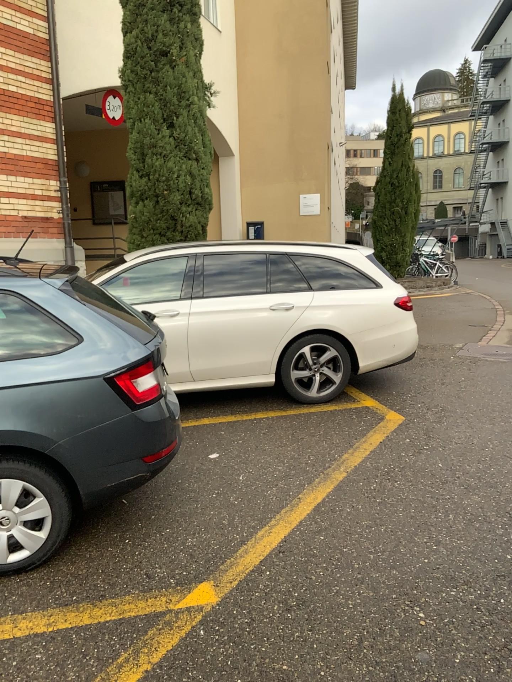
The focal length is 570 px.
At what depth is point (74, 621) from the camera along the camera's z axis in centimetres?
233

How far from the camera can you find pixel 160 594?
2.50m

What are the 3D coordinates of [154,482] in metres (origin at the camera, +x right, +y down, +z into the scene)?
(-0.63, 0.94, 3.60)

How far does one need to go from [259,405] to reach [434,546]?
93.1 inches

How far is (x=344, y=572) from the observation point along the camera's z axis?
2.64m

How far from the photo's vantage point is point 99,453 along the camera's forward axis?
2729 millimetres

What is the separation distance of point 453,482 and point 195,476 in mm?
1626

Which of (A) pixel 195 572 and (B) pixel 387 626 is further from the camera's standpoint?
(A) pixel 195 572

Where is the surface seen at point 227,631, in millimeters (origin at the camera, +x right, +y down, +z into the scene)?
(-113, 1189, 2273)

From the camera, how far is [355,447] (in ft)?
13.5

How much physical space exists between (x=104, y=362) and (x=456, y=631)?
1.91 m

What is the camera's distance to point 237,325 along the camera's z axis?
16.1 ft

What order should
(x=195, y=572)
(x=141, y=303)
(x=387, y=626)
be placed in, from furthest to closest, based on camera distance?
(x=141, y=303) > (x=195, y=572) > (x=387, y=626)

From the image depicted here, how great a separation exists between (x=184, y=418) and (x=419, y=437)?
1878 millimetres

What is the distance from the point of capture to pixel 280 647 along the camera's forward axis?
2191mm

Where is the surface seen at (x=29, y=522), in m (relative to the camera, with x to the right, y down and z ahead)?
(-1.07, 0.89, 2.69)

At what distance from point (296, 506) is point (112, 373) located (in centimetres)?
134

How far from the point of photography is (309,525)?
3.08 m

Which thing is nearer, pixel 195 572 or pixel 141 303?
pixel 195 572

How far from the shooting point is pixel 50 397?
2627 mm

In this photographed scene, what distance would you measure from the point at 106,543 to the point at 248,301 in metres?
2.56

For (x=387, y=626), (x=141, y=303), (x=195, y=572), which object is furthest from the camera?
(x=141, y=303)
